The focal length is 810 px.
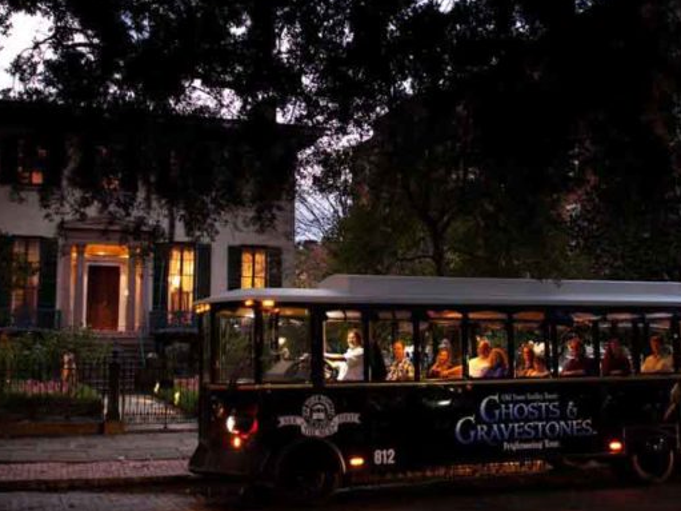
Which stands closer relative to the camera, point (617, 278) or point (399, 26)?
point (399, 26)

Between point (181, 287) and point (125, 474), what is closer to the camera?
point (125, 474)

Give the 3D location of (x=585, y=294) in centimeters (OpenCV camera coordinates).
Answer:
(363, 57, 1207)

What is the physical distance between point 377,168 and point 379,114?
3.59 feet

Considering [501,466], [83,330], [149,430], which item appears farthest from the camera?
[83,330]

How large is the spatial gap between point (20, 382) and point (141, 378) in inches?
188

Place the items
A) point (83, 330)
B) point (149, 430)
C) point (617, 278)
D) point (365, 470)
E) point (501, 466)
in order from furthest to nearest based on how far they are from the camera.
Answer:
point (617, 278)
point (83, 330)
point (149, 430)
point (501, 466)
point (365, 470)

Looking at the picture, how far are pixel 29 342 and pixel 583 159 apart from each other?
16164 millimetres

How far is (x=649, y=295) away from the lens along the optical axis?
12.5m

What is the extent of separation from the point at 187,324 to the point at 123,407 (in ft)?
36.9

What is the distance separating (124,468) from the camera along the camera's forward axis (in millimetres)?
12637

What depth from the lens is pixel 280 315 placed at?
10.3 meters

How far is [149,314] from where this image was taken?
2883 cm

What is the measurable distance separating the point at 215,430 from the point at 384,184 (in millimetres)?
5522

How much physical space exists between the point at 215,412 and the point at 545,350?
483cm

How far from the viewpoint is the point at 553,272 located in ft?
51.1

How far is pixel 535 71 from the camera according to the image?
1053 centimetres

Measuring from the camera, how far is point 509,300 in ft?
37.3

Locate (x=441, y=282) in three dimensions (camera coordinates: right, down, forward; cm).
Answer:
(140, 37, 1129)

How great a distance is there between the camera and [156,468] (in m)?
12.7

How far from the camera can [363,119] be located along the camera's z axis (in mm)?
11984

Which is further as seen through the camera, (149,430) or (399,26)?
(149,430)

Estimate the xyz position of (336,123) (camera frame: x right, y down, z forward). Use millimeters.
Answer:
(-61, -1997, 12274)
